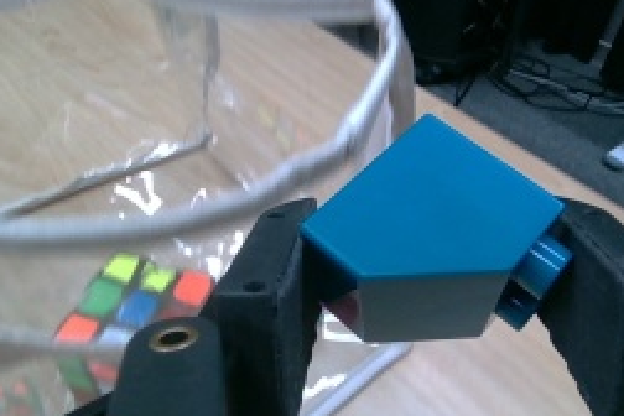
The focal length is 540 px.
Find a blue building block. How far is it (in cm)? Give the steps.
Position in the image: (432, 248)
Opposite edges: (342, 190), (531, 316)
Size in pixels = √((531 − 342)² + (316 − 190)²) = 227 px
Real size ≈ 3.8 cm
Distance = focal length × real size ÷ size in pixels = 540 × 3.8 ÷ 227 = 9.0 cm
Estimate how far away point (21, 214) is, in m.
0.36
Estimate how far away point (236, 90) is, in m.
0.50
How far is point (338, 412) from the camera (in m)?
0.29
